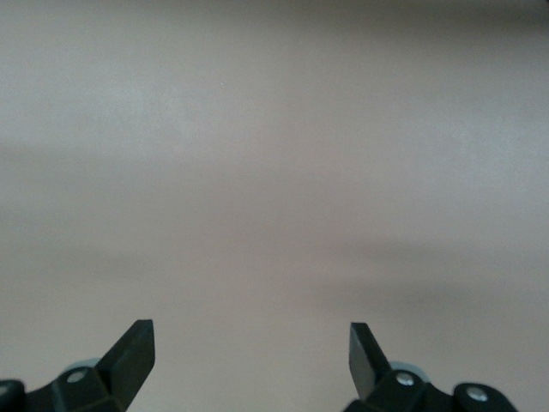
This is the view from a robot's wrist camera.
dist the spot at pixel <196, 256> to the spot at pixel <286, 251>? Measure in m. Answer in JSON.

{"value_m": 0.158}

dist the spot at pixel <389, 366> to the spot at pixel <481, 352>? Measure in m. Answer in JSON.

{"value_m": 0.615}

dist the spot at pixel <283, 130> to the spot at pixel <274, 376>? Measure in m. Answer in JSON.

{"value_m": 0.440}

